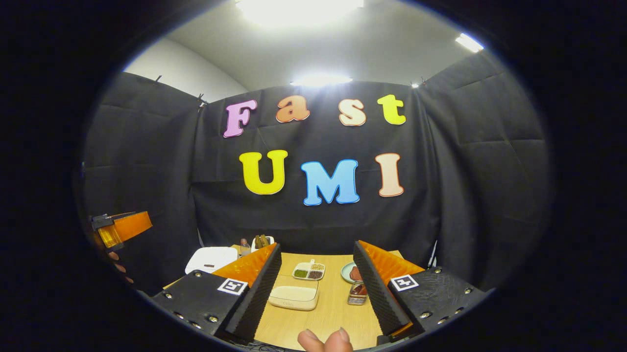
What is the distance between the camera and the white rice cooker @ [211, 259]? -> 48.4 cm
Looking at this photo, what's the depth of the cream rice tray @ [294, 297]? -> 46.1 cm
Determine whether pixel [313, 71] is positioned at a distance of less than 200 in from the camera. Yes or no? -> yes
